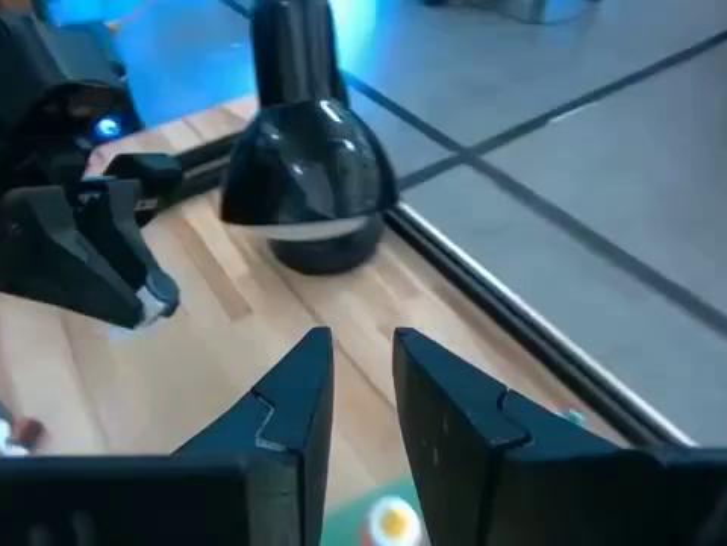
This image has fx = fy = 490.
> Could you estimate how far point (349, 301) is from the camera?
Close to 50.0 centimeters.
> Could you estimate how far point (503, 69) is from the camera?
Close to 273.4 centimeters.
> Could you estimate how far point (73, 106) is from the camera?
Close to 22.3 centimeters.
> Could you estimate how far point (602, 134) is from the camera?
Close to 229.5 centimeters.
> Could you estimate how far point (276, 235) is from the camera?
Close to 32.7 centimeters.
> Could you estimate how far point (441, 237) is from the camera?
Close to 54.7 centimeters.
